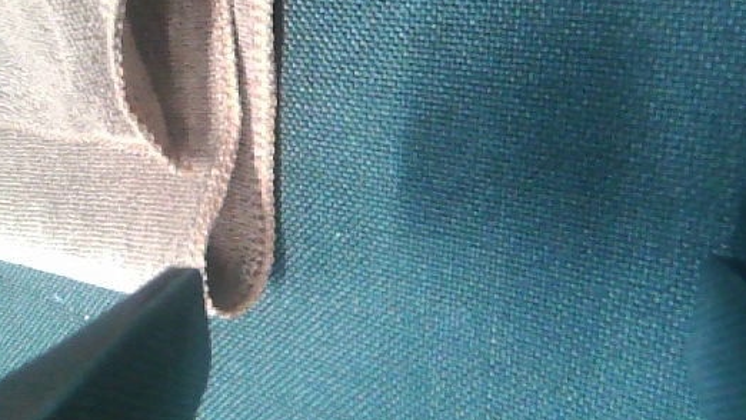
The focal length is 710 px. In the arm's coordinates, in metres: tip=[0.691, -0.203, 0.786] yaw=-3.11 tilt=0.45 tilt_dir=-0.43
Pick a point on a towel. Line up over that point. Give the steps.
Towel: at (132, 82)
Spot straight below the gripper: (496, 262)
Gap right in the picture ≈ -0.074 m
Gap up in the picture ≈ 0.035 m
Picture right, in the arm's axes = (cos(yaw), sin(yaw)) = (cos(-3.11), sin(-3.11)) = (-1.000, -0.032)
Picture up, in the arm's axes = (-sin(yaw), cos(yaw)) = (0.032, -1.000)
Move = gap right × picture right + gap up × picture up = -0.074 × (-1.000, -0.032) + 0.035 × (0.032, -1.000) = (0.075, -0.033) m
Goal = tip + move = (0.691, -0.203) + (0.075, -0.033) = (0.766, -0.236) m
Distance to move = √(0.075² + (-0.033)²) = 0.082 m
Lined up to begin with (within 0.02 m)? 0.082 ≥ 0.02, so no
